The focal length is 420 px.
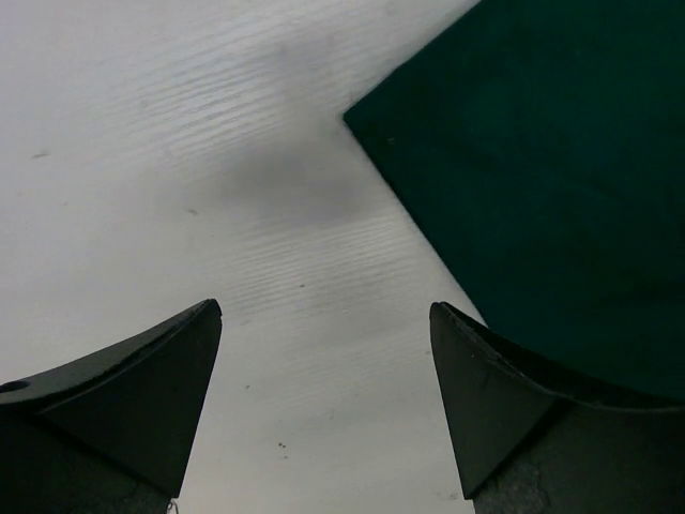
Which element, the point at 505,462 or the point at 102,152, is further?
the point at 102,152

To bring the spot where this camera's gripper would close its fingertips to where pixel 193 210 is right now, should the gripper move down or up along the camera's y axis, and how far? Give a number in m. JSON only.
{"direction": "up", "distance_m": 0.043}

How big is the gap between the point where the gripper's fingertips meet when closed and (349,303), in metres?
0.09

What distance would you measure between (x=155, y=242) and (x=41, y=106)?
0.258ft

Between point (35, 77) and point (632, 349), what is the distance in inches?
14.37

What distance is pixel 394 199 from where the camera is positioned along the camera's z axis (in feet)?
0.73

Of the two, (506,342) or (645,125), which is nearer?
(506,342)

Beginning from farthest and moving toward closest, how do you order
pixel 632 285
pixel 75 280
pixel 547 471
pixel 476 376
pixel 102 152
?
pixel 632 285 → pixel 75 280 → pixel 102 152 → pixel 476 376 → pixel 547 471

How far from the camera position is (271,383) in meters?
0.26

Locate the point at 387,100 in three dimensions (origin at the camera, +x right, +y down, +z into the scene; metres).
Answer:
(0.023, -0.078, 0.201)

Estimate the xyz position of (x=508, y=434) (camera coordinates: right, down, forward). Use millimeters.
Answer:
(32, 33, 80)

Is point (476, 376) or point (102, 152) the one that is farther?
point (102, 152)

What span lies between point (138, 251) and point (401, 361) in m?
0.16

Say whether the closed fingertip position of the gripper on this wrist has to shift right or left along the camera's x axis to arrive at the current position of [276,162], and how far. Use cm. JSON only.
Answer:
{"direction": "left", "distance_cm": 2.7}

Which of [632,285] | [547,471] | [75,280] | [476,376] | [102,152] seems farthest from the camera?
[632,285]

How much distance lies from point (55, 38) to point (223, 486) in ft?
0.90

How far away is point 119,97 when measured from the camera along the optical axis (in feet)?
0.63

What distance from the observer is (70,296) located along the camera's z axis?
22.5 centimetres

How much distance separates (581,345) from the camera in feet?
0.87

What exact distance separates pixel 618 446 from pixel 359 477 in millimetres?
275

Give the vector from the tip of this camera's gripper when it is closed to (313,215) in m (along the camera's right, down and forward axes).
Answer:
(-0.009, -0.041, 0.071)

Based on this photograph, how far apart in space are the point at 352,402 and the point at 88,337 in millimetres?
160

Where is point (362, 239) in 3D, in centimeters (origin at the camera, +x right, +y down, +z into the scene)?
(1.2, -1.2, 22.8)

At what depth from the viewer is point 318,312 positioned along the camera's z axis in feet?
0.79

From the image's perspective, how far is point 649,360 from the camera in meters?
0.28

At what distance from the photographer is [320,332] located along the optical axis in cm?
24.7

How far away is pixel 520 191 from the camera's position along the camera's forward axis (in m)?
0.22
